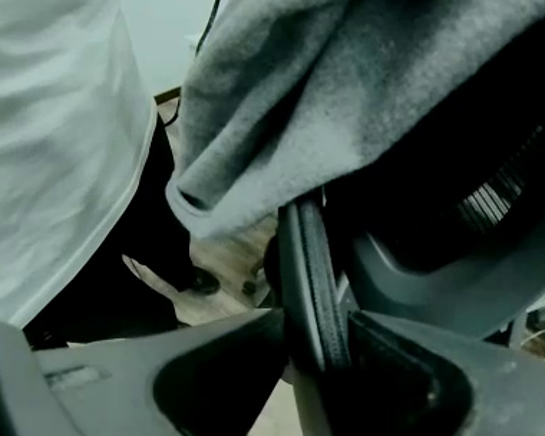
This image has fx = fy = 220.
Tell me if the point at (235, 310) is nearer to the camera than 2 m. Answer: Yep
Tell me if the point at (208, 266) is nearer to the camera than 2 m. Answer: Yep
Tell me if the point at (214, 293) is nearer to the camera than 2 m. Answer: Yep
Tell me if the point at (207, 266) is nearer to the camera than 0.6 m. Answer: Nope
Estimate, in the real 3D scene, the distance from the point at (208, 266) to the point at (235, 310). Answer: 0.31 m
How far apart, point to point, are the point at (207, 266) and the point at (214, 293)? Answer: 0.17 m
